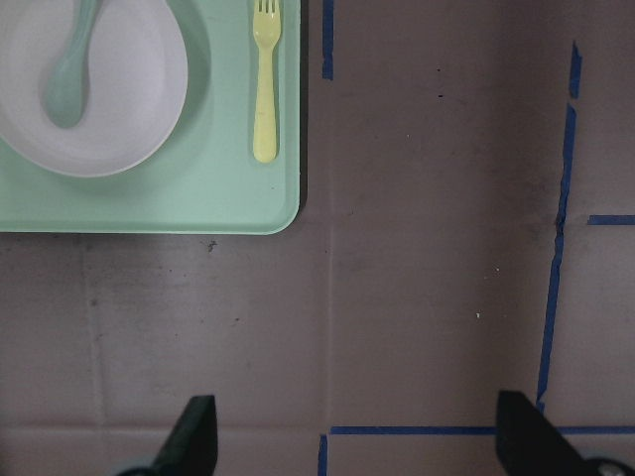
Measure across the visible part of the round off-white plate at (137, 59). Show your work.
Physical size ≈ 13.4 cm
Opposite edges: (93, 30), (93, 176)
Size in the image = 176 − 30 = 146 px
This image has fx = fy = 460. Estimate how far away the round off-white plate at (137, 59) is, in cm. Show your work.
Depth = focal length × physical size ÷ size in the image = 460 × 13.4 ÷ 146 = 42.2 cm
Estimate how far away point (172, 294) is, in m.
0.475
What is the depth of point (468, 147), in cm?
44.9
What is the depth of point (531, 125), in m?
0.445
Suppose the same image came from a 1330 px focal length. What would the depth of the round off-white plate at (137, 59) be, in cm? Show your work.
Depth = focal length × physical size ÷ size in the image = 1330 × 13.4 ÷ 146 = 122.1 cm
